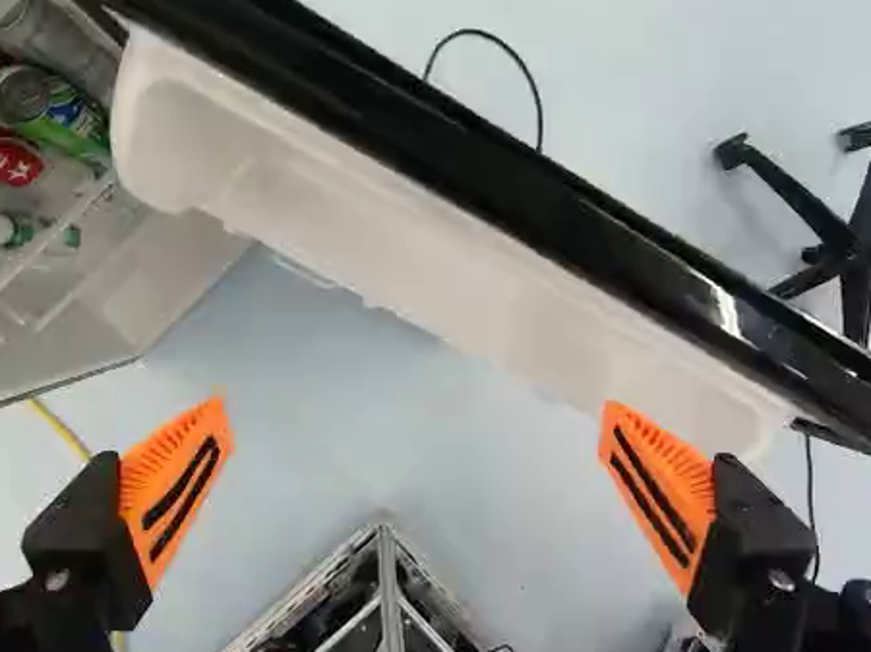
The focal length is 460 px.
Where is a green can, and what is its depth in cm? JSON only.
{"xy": [37, 101], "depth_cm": 41.7}
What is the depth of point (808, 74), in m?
1.090
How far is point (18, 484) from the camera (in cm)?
90.3
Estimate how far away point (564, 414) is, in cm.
106.0
